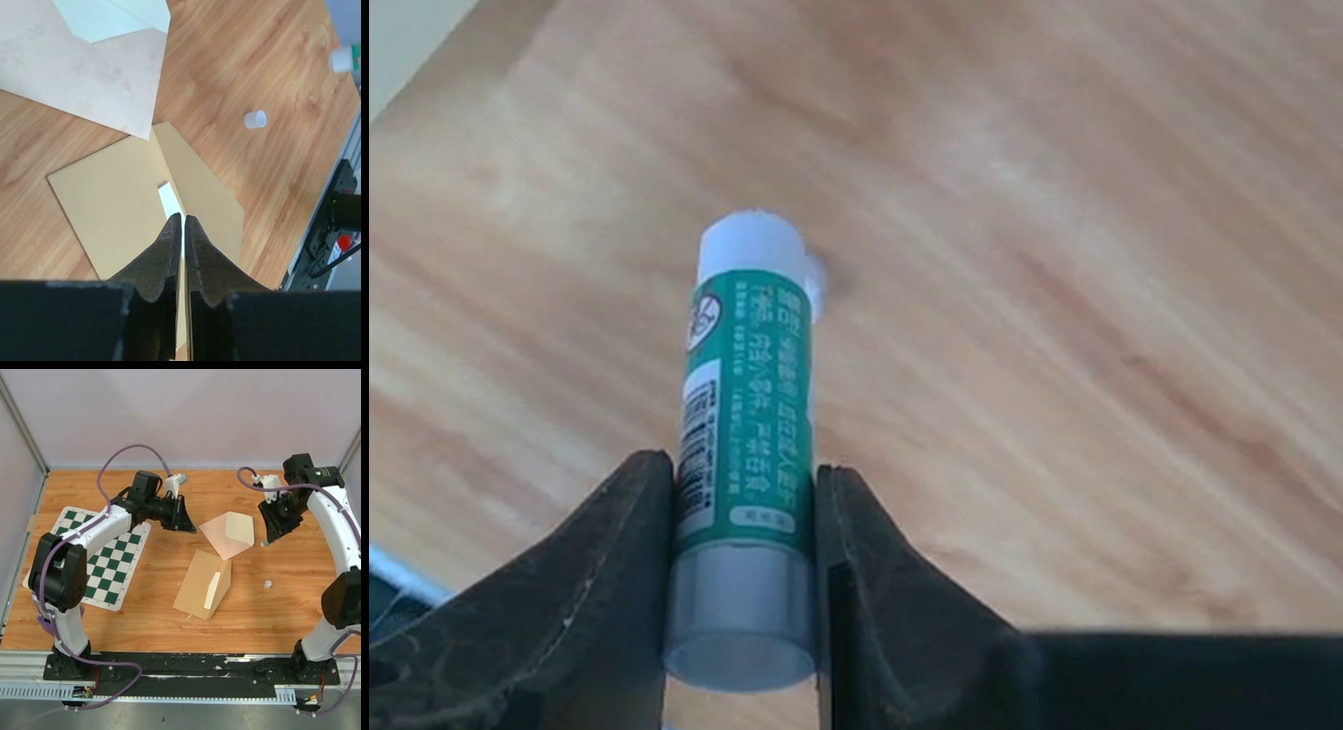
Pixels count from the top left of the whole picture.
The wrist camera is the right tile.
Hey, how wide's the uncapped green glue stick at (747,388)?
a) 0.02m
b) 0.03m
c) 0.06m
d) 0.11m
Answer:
a) 0.02m
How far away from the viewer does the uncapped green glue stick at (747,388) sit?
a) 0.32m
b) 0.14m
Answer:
b) 0.14m
